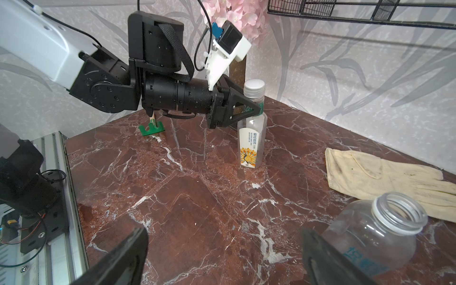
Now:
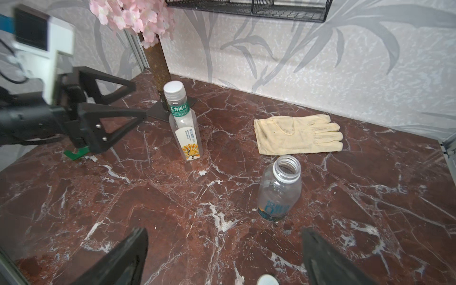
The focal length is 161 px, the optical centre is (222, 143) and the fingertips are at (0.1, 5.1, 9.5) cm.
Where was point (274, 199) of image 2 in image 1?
[361, 249]
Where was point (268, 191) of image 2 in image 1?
[355, 234]
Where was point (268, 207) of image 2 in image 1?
[347, 257]
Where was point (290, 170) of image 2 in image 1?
[404, 216]
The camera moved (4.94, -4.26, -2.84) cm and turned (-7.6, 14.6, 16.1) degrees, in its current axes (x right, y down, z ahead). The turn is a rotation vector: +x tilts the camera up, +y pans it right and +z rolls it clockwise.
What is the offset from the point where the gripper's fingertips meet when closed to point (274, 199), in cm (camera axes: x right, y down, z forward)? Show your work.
Same point in image 1: (361, 249)
Lens distortion: small
Corrected for the turn = (361, 249) rotated by (7.6, -14.6, -16.1) degrees = (312, 179)
Disparity in x = 312 - 274 = 38 px
Pixels from centre = 312 - 222 = 90 px
Depth = (focal length · move right - pixels from centre · move ahead) / disparity = (161 · 4.94 - 90 · (-2.84)) / 38 = (795.34 - (-255.6)) / 38 = 1050.94 / 38 = 27.7 cm
Right of the camera ≈ 8.8 cm
Down from the camera ≈ 9.0 cm
From the fingertips = (right, down, depth) - fingertips = (8.8, 9.0, 27.7) - (0.1, 5.1, 9.5) = (8.7, 3.9, 18.2) cm
Between the fingers? no
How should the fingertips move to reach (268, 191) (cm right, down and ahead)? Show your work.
Same point in image 1: (355, 234)
Lens distortion: small
Corrected for the turn = (355, 234) rotated by (7.6, -14.6, -16.1) degrees = (306, 170)
Disparity in x = 306 - 268 = 38 px
Pixels from centre = 306 - 222 = 84 px
Depth = (focal length · move right - pixels from centre · move ahead) / disparity = (161 · 4.94 - 84 · (-2.84)) / 38 = (795.34 - (-238.56)) / 38 = 1033.9 / 38 = 27.2 cm
Right of the camera ≈ 7.8 cm
Down from the camera ≈ 7.5 cm
From the fingertips = (right, down, depth) - fingertips = (7.8, 7.5, 27.2) - (0.1, 5.1, 9.5) = (7.7, 2.4, 17.7) cm
Between the fingers? no
